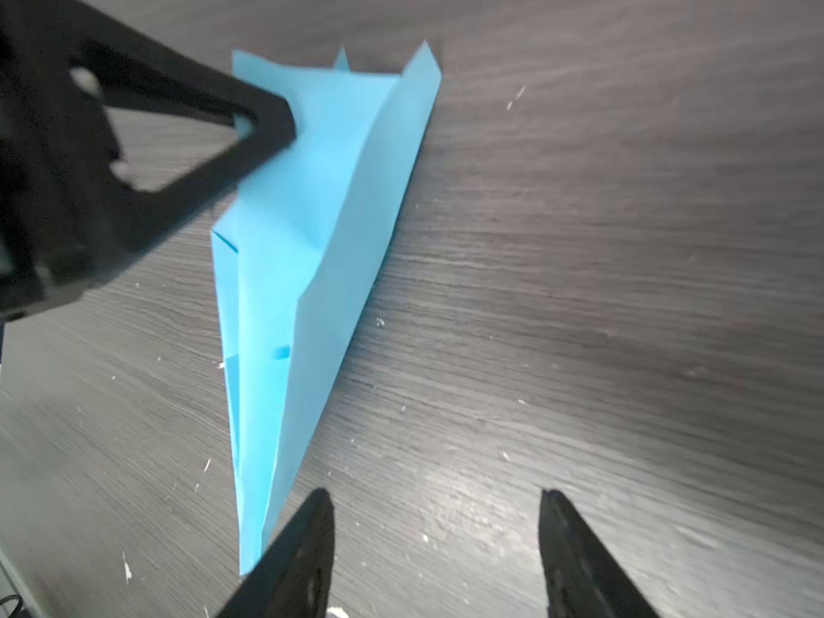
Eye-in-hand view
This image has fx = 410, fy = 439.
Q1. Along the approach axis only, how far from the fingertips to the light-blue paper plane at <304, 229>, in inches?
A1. 3.3 inches

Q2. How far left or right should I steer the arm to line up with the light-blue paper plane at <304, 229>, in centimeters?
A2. left: 4.8 centimeters

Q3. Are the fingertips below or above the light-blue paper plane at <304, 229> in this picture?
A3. below

